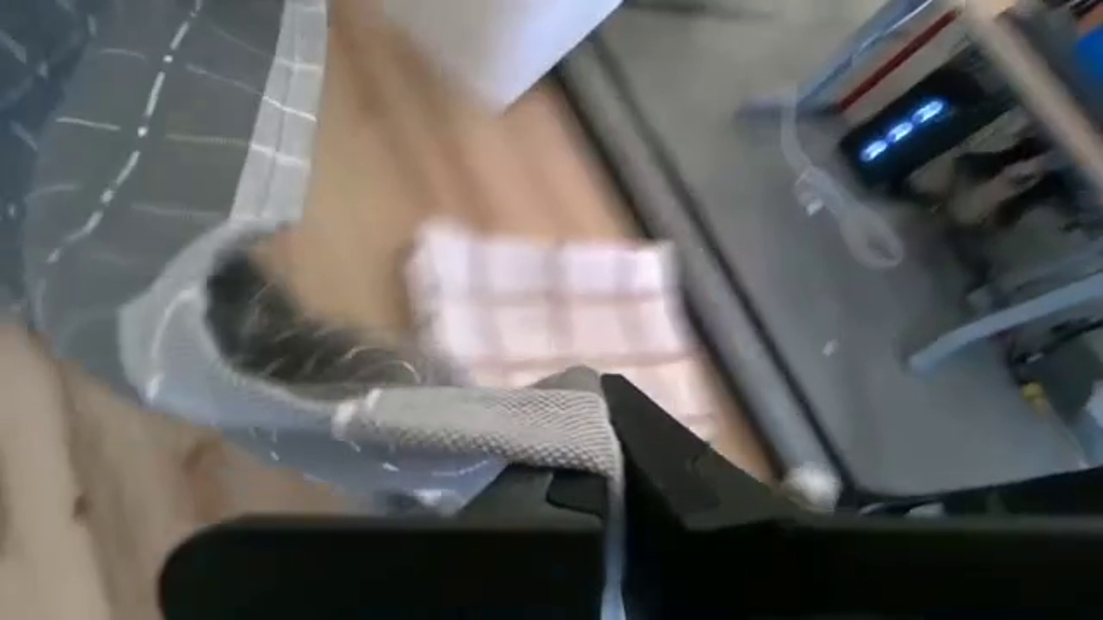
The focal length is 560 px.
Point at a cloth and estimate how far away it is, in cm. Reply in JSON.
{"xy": [529, 307], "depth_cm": 43.7}
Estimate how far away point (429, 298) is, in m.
0.40
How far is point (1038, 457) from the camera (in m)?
2.40
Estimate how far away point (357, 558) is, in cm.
3.5
